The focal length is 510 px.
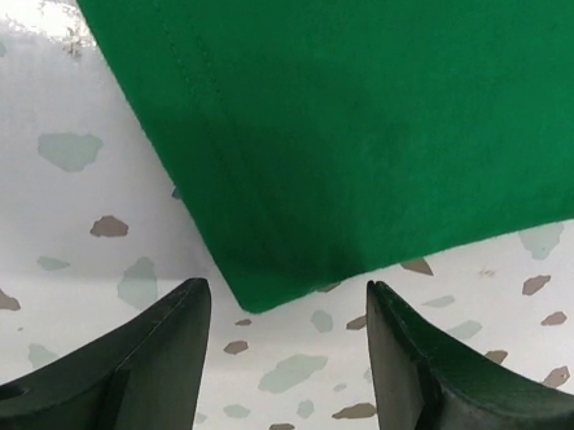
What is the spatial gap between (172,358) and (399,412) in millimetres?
48

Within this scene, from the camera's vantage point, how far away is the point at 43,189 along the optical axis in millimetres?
135

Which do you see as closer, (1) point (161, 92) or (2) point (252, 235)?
(1) point (161, 92)

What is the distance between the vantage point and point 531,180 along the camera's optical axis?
147 mm

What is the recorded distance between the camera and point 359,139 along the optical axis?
5.30 inches

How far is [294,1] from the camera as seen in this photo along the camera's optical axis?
4.45 inches

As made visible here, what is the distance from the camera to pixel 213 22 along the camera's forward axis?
114mm

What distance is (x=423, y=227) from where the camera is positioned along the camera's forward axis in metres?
0.154

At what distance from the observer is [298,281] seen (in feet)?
0.528

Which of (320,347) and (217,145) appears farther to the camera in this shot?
(320,347)

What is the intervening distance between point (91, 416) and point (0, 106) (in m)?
0.085

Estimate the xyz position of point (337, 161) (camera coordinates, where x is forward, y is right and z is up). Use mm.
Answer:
(138, 14, 15)

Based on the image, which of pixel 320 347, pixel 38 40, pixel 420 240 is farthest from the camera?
pixel 320 347

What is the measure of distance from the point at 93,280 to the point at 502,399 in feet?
0.407

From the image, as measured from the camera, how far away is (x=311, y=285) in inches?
6.39

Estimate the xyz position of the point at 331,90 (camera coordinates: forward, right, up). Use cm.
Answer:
(12.6, 1.1, 3.1)

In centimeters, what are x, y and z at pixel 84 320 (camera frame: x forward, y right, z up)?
(16.3, -6.4, -3.3)

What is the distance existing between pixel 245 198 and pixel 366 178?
0.034 metres

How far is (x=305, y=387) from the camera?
0.196 m

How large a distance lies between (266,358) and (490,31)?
12.9 cm

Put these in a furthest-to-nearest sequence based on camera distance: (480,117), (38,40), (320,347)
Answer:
(320,347), (480,117), (38,40)

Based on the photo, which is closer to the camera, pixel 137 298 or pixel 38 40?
pixel 38 40

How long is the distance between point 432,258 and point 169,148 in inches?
3.58
